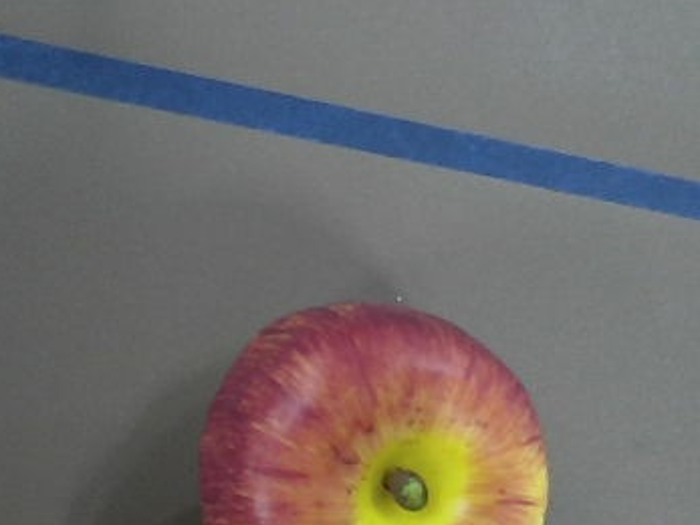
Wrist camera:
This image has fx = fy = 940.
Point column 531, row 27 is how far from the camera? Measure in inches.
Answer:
roughly 9.4 inches
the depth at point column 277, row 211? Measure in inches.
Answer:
roughly 8.8 inches
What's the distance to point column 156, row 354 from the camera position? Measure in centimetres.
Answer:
roughly 21.7 centimetres
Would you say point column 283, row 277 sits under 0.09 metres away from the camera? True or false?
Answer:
false
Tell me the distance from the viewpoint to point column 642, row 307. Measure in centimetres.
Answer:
roughly 24.2 centimetres
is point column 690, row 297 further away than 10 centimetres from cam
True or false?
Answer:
true
